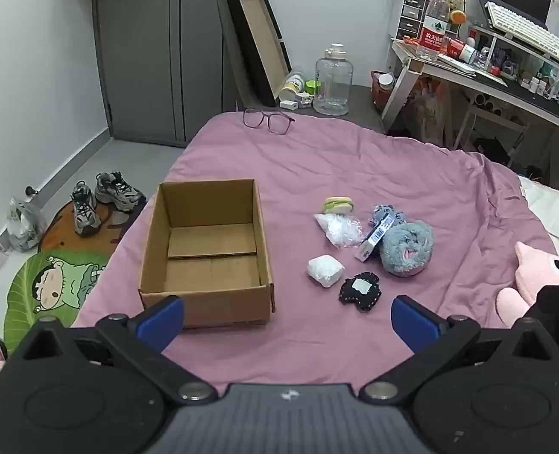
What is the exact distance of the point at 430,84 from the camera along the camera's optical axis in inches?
39.50

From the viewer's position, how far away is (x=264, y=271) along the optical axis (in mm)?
404

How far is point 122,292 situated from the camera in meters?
0.429

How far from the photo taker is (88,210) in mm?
1085

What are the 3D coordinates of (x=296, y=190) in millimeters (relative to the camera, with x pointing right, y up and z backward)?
(34, 71, -627)

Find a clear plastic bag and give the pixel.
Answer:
(340, 230)

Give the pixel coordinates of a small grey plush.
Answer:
(388, 214)

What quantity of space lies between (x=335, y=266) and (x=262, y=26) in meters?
0.976

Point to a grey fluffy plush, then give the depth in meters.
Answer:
(406, 249), 0.451 meters

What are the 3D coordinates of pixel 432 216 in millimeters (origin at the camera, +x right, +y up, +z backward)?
(305, 21, -585)

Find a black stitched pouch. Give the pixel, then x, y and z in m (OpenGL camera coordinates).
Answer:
(359, 290), at (0.114, -0.091, -0.440)

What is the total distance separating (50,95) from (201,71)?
739 mm

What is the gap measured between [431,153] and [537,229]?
1.123 ft

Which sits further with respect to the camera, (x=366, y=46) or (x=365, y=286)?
(x=366, y=46)

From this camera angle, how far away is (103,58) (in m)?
1.315

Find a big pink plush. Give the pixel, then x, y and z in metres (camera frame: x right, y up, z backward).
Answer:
(536, 275), at (0.452, -0.088, -0.423)

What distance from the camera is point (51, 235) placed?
3.511 ft

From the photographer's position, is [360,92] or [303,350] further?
[360,92]

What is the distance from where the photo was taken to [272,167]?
0.672 metres

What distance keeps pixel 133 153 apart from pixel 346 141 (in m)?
1.239

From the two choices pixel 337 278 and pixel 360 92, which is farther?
pixel 360 92

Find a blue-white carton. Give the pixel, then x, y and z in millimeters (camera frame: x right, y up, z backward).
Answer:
[376, 237], at (146, -15, -467)

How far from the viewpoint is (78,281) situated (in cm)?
94.5
